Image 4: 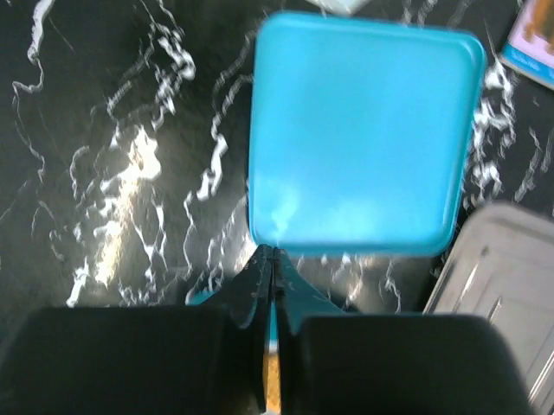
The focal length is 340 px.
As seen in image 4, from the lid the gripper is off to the left.
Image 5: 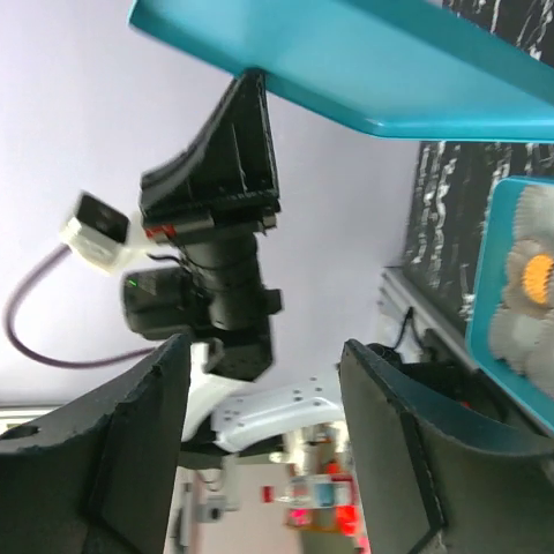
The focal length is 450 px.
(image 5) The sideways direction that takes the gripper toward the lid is right.
